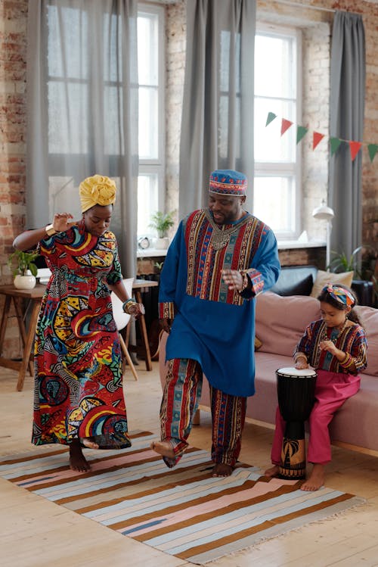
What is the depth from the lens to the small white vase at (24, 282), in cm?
600.0
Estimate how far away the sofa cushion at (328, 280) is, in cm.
724.4
